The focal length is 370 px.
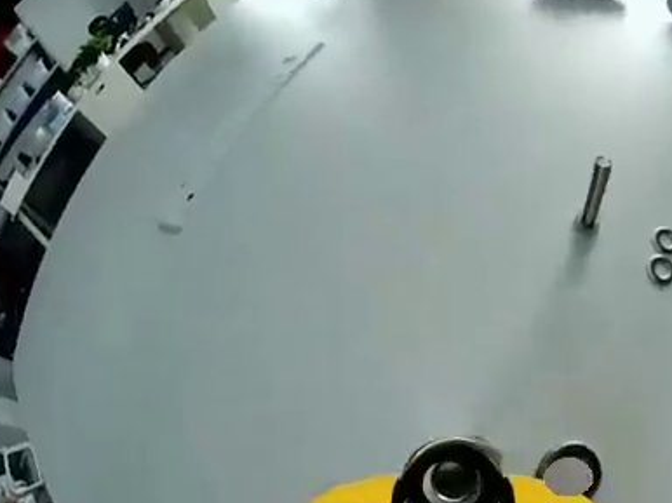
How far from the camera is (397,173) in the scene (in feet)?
0.866

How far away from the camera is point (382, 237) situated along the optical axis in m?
0.243

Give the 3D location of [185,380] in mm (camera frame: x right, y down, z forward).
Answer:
(-128, 94, 271)

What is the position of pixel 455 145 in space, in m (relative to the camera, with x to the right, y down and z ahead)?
(0.083, -0.080, 0.255)

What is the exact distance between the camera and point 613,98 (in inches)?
8.68

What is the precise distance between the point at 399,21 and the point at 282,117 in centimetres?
19.2

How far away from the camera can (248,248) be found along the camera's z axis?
0.976ft

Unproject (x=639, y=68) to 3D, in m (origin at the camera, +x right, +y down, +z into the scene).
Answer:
(0.254, -0.191, 0.226)

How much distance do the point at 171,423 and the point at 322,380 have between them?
0.152 meters

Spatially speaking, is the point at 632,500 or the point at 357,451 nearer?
the point at 632,500

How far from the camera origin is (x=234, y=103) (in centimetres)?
45.0

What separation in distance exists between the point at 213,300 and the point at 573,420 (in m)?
0.269

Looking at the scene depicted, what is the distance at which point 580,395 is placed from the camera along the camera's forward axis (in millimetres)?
145

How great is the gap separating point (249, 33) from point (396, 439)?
70.3 cm

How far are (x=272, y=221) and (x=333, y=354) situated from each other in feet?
0.415

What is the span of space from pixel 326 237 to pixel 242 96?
0.295m

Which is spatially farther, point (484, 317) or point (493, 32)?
point (493, 32)

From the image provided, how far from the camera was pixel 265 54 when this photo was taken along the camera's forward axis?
500 millimetres

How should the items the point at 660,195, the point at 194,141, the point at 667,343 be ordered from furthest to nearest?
the point at 194,141 → the point at 660,195 → the point at 667,343

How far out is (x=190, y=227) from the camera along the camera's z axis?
1.163 ft

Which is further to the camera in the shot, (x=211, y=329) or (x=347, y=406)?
(x=211, y=329)

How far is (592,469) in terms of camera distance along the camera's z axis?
4.92 inches

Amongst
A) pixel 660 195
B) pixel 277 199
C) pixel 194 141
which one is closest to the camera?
pixel 660 195
